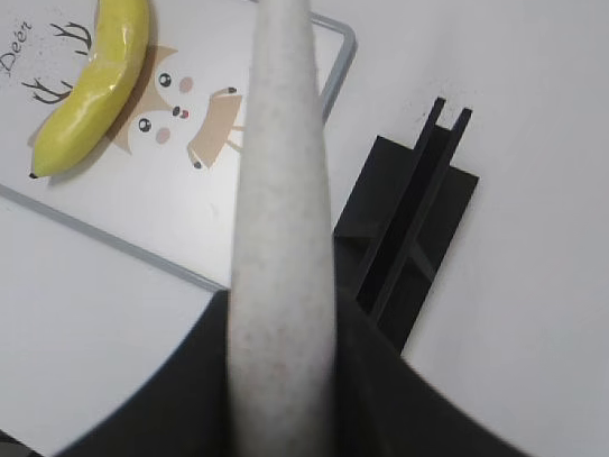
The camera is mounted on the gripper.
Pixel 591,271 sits 0.386 m from the camera.
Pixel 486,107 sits 0.403 m from the camera.
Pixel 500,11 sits 0.409 m from the camera.
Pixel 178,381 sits 0.082 m from the camera.
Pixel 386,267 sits 0.278 m from the camera.
